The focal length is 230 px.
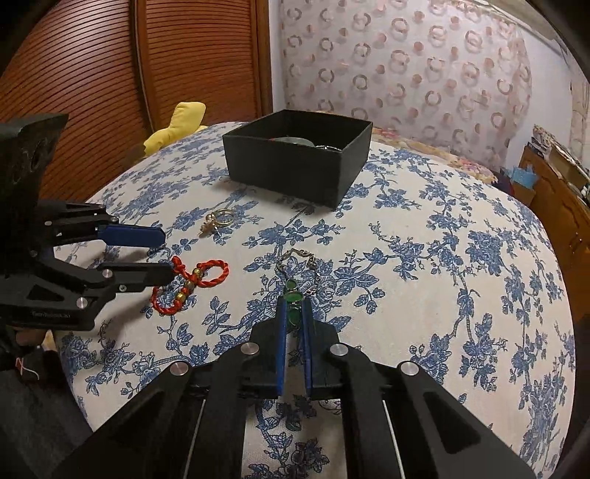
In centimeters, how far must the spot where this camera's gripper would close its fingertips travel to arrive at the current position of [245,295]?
3.7

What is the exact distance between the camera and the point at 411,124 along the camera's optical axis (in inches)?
62.12

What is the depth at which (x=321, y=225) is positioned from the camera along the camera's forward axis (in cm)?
19.0

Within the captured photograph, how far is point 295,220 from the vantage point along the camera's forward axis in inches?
7.68

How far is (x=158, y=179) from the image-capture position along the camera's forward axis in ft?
0.886

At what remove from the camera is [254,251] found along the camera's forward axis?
17.2cm

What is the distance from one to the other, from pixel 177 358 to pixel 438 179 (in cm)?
34.1

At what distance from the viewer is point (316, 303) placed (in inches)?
5.49

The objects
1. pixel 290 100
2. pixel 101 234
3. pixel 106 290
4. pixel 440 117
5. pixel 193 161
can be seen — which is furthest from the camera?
pixel 290 100

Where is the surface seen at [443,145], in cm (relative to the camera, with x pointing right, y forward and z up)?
(131.3, 152.5, 90.9)

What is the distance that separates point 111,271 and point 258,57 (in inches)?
56.30

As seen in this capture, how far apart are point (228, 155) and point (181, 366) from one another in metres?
0.213

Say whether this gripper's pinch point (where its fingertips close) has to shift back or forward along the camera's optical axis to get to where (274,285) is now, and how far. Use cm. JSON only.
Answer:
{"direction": "forward", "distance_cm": 2.1}

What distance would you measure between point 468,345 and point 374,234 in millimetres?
117

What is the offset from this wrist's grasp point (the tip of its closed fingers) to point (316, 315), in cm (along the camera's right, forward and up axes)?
(1.3, 0.5, -0.4)

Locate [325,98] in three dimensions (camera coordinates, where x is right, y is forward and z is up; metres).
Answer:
(0.295, 1.796, 1.420)

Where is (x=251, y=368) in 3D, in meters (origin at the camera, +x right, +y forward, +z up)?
(-0.015, 0.071, -0.042)

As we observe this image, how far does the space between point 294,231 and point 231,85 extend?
46.20 inches

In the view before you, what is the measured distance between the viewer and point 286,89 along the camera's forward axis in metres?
1.885

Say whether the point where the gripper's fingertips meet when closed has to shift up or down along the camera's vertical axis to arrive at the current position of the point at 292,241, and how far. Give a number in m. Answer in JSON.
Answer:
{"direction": "up", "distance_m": 0.042}

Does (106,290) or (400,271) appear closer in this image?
(106,290)

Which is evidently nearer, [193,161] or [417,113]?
[193,161]

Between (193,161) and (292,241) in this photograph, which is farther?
(193,161)

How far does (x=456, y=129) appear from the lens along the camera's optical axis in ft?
4.470

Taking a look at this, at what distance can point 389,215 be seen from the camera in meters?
0.198

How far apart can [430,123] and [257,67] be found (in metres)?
1.461

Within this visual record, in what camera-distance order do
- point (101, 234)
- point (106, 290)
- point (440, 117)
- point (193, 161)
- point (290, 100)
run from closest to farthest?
1. point (106, 290)
2. point (101, 234)
3. point (193, 161)
4. point (440, 117)
5. point (290, 100)
